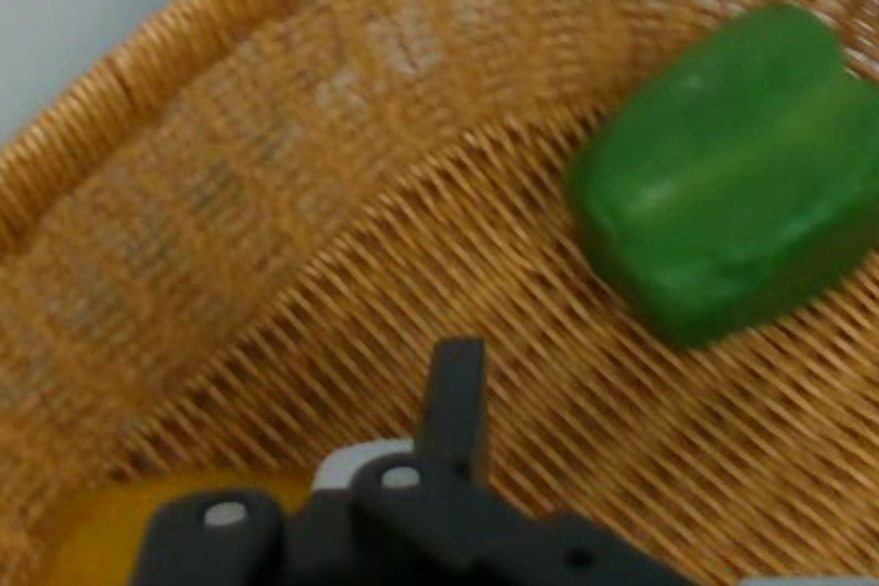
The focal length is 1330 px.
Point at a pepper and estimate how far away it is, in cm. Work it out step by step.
Position in the image: (745, 170)
Opposite edges: (622, 296), (857, 76)
Span in pixels = √((857 − 622)² + (296 − 76)²) = 322 px
Actual span ≈ 7.4 cm
Depth = focal length × actual span / span in pixels = 1330 × 7.4 / 322 = 30.6 cm
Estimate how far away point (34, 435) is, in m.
0.341
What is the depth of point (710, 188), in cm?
30.0
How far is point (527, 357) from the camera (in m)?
0.355
